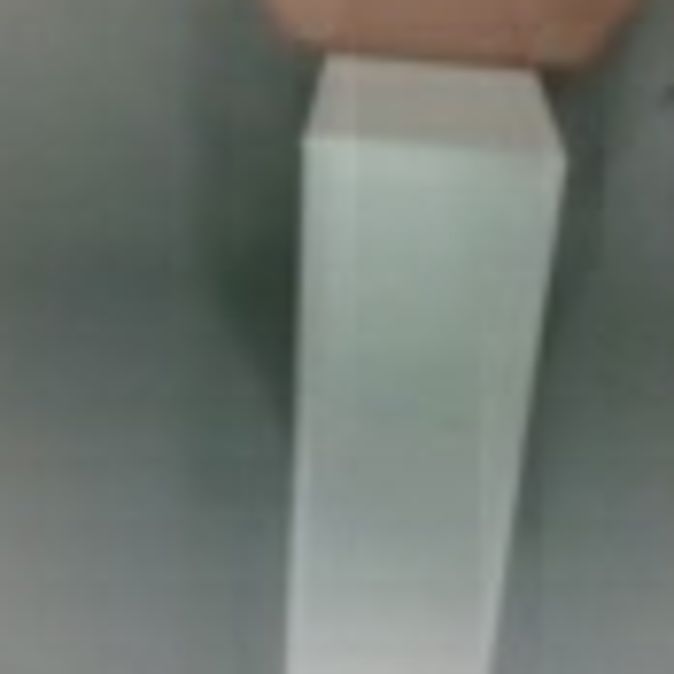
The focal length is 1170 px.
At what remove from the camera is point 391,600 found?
0.332ft

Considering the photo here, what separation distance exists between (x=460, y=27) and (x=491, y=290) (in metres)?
0.030

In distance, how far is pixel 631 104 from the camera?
0.125m

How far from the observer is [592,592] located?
5.98 inches

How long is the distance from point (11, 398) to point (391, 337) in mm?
70

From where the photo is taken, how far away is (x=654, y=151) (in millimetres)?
127

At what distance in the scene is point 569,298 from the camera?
0.135 metres

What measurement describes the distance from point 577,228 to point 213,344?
0.146 feet

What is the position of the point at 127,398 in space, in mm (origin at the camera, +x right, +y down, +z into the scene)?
(-25, 8, 144)

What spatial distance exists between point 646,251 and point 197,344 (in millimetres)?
53

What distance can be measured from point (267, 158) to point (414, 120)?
0.140 ft

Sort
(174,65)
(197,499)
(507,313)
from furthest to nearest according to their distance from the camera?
(197,499) > (174,65) > (507,313)

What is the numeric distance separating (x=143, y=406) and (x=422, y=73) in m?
0.060

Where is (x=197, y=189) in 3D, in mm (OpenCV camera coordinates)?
(-15, -16, 133)

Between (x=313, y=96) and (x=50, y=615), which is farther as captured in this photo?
(x=50, y=615)

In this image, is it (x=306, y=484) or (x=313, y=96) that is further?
(x=313, y=96)

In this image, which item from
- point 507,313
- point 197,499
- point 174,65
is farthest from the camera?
point 197,499

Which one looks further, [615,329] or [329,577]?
[615,329]

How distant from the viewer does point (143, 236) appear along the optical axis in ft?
0.444

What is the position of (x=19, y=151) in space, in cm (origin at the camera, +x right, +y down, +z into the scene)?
(-3.4, -2.0, 13.2)

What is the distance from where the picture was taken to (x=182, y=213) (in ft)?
0.439

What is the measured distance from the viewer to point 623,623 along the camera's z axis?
0.504 ft

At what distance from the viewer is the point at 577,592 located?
0.499 feet
